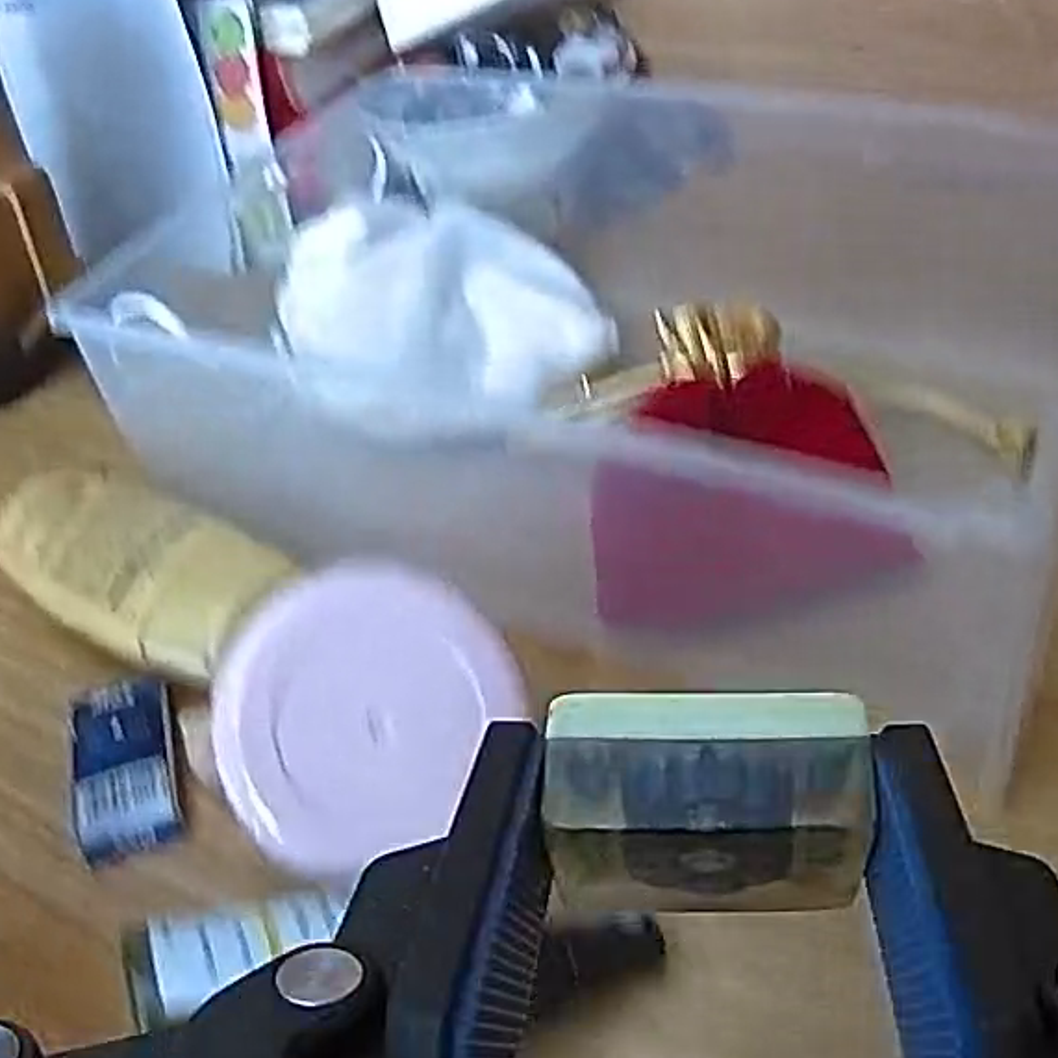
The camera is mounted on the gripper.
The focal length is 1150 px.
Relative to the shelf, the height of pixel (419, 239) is 5.1cm.
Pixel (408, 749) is 3.8cm above the shelf.
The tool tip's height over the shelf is 8.7cm.
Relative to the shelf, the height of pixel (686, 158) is 5.2cm.
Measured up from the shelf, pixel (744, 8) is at 6.3cm.
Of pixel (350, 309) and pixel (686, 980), pixel (350, 309) is higher.
